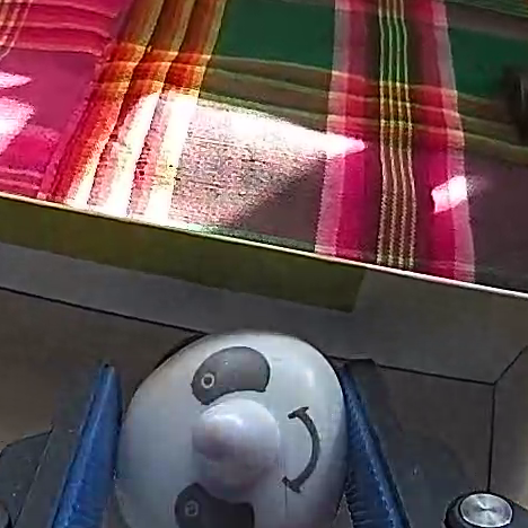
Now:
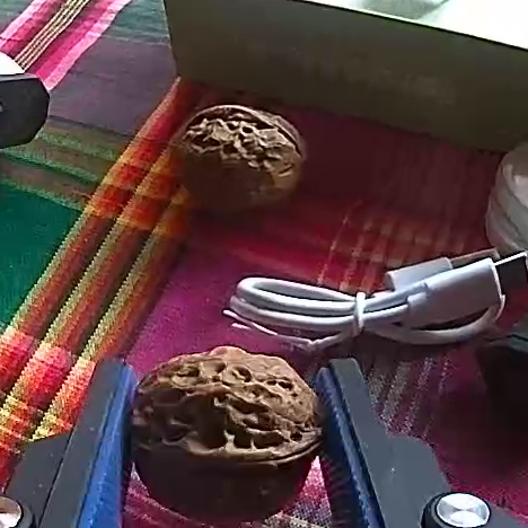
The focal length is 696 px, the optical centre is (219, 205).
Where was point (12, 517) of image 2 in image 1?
on the gripper
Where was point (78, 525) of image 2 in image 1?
on the gripper
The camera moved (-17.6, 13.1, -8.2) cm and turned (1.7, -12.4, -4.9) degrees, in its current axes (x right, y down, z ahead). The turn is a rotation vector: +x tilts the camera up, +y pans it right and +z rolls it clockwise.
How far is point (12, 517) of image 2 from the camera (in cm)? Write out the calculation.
Match in image 1: it moves with the camera, so can't triangulate
Estimated depth ≈ 7.6 cm
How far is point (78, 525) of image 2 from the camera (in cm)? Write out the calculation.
Match in image 1: it moves with the camera, so can't triangulate
Estimated depth ≈ 7.7 cm
